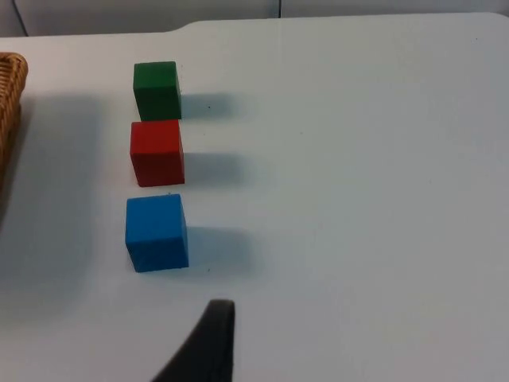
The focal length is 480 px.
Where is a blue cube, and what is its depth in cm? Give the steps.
Position in the image: (156, 232)
Edges: (152, 196), (159, 269)
Span in pixels = sqrt((159 - 152)^2 + (269 - 196)^2) = 73 px
Physical span: about 6.7 cm
Distance from the camera = focal length * physical span / span in pixels = 480 * 6.7 / 73 = 44.1 cm
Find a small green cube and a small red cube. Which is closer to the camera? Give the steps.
Small green cube: pixel (156, 87), depth: about 55.0 cm
Small red cube: pixel (156, 142), depth: about 49.2 cm
Compare the depths: 49.2 < 55.0
Closer to the camera: small red cube
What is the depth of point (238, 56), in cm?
68.0
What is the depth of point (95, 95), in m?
0.617
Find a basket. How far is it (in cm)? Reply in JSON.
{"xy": [13, 63], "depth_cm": 55.6}
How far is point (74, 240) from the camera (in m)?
0.472
